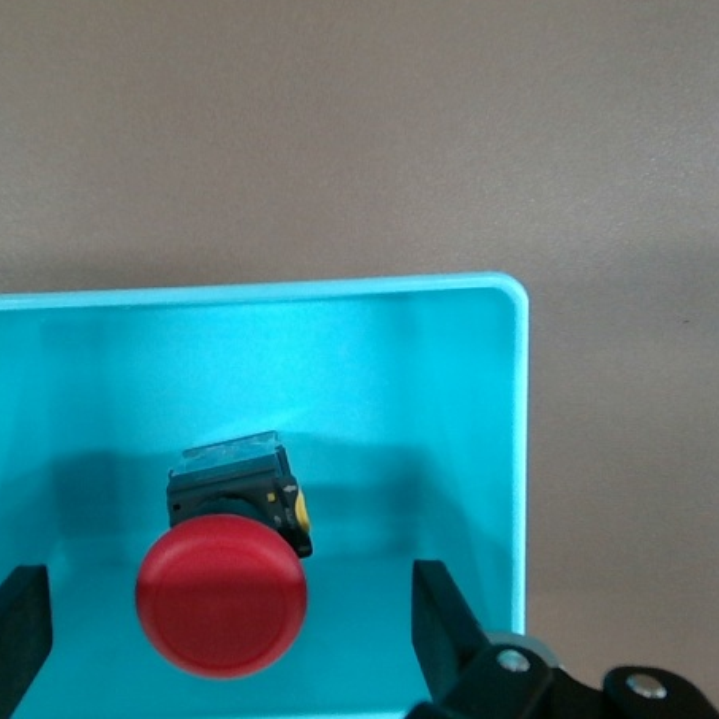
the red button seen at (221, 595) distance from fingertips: 33 millimetres
